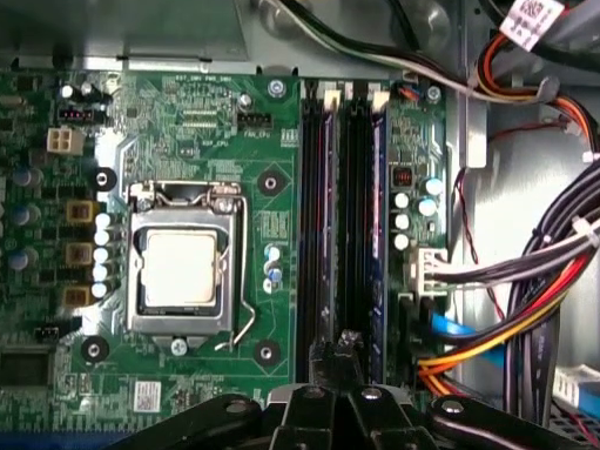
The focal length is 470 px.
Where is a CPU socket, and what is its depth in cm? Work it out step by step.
Position in the image: (187, 255)
Endpoints: (184, 335), (188, 182)
Size in the image = sqrt((188 - 184)^2 + (335 - 182)^2) = 153 px
Physical size ≈ 6.7 cm
Depth = focal length * physical size / size in the image = 470 * 6.7 / 153 = 20.6 cm
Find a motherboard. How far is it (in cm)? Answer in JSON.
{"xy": [146, 257], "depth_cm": 20.2}
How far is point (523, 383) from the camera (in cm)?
16.1
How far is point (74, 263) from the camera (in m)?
0.198
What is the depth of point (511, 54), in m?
0.181
